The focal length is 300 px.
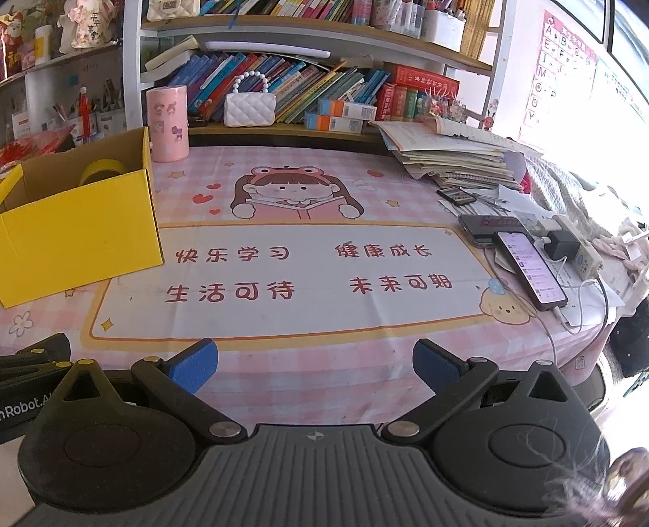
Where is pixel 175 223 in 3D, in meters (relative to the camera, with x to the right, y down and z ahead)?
(-0.193, -0.064, 0.392)

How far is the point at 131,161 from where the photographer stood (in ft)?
1.309

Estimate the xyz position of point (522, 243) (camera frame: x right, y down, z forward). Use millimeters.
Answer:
(353, -45, 422)

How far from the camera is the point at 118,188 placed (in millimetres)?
242

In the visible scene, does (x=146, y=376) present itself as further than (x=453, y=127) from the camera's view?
No

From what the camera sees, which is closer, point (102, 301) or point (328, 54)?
point (102, 301)

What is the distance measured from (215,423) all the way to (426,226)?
18.51 inches

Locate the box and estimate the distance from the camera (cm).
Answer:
(77, 235), 24.2 cm

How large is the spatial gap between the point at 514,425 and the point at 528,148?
29.96 inches

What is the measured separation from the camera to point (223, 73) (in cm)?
62.6

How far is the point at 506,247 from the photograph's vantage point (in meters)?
0.413

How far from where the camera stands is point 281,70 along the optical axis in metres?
0.646

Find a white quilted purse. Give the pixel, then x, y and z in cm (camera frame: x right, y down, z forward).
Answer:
(249, 107), at (-15.2, -38.8, 64.3)

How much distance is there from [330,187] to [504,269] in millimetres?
327

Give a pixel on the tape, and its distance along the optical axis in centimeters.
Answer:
(101, 170), 34.4 centimeters

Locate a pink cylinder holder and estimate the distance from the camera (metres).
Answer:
[167,123], 0.515 metres

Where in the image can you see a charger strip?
(576, 251)

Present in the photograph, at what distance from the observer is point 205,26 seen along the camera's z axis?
54.8 cm

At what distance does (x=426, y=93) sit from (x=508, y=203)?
1.431 feet

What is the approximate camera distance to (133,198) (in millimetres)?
258

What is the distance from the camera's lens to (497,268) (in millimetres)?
399

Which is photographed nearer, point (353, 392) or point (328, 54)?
point (353, 392)
